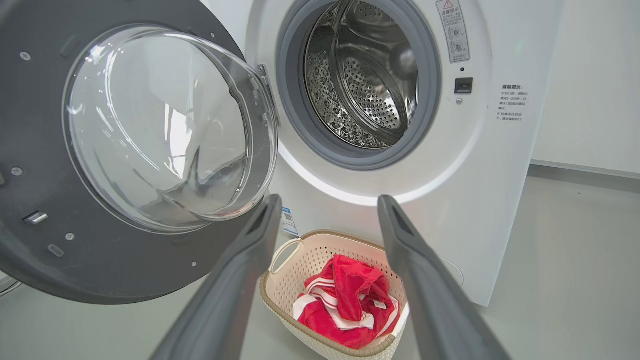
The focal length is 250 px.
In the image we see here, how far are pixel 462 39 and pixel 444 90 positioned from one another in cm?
6.5

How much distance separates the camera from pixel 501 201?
0.364 m

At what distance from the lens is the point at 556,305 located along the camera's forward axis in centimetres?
49.3

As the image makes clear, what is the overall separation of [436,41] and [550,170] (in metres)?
0.904

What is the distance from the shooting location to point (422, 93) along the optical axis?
361 mm

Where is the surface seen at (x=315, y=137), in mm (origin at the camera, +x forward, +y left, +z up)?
(551, 6, 129)

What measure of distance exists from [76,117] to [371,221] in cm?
48.1

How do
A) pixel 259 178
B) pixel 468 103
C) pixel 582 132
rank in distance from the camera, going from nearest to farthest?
pixel 468 103 < pixel 259 178 < pixel 582 132

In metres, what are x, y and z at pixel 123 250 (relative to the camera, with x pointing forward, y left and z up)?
(0.275, 0.220, -0.064)

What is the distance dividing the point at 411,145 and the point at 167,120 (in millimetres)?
355

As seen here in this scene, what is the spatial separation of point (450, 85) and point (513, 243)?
539mm

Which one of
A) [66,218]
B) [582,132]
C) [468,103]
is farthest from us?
[582,132]

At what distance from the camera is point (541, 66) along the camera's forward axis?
26.3 cm

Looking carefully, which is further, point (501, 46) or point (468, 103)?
point (468, 103)

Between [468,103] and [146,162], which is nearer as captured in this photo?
[146,162]

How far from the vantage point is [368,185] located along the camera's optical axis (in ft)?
1.677

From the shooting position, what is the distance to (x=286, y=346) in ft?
1.732

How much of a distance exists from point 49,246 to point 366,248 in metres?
0.493

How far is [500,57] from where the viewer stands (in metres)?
0.280

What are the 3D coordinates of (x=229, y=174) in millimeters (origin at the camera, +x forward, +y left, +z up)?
(363, 131, 31)

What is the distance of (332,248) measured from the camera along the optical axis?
60.1 cm

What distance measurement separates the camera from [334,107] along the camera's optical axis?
2.600 feet

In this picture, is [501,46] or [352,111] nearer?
[501,46]
